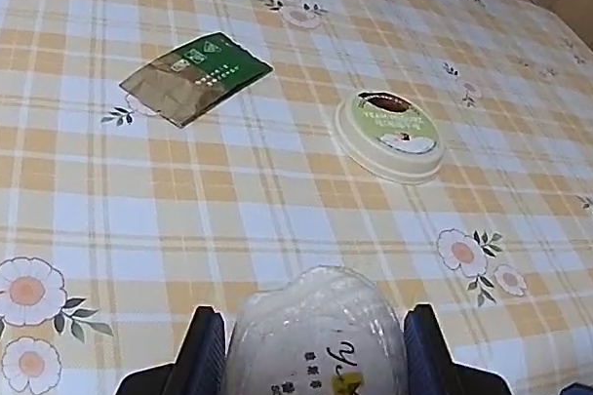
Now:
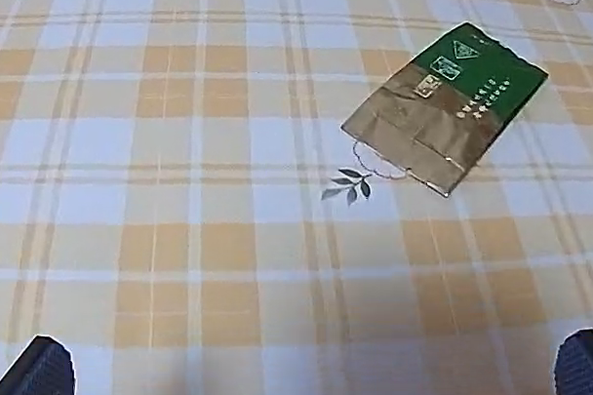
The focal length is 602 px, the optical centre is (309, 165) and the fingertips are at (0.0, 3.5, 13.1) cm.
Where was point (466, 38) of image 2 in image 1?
[215, 41]
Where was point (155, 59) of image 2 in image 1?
[7, 36]
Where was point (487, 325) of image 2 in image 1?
[196, 198]
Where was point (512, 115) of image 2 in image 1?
[237, 88]
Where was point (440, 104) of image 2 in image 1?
[185, 76]
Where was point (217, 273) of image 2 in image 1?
[32, 153]
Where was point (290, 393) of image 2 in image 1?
[68, 217]
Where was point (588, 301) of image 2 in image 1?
[271, 196]
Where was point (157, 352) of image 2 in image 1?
out of view
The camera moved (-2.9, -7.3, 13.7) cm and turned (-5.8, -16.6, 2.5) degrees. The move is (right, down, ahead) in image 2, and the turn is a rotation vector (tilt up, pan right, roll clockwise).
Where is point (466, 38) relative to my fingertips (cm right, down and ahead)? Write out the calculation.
In image 1: (215, 41)
Lens distortion: too large to triangulate
Depth ~ 30.0 cm
Right of the camera ~ 8.1 cm
Down from the camera ~ -6.6 cm
From the fingertips = (right, down, depth) - fingertips = (8.1, -6.6, 30.0) - (0.0, 3.5, 13.1) = (8.1, -10.1, 16.9) cm
Would the fingertips close on that exact spot? no
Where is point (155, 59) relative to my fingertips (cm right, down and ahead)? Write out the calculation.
In image 1: (7, 36)
Lens distortion: too large to triangulate
Depth ~ 27.3 cm
Right of the camera ~ -7.2 cm
Down from the camera ~ -5.0 cm
From the fingertips = (right, down, depth) - fingertips = (-7.2, -5.0, 27.3) - (0.0, 3.5, 13.1) = (-7.2, -8.5, 14.2) cm
Would the fingertips close on that exact spot? no
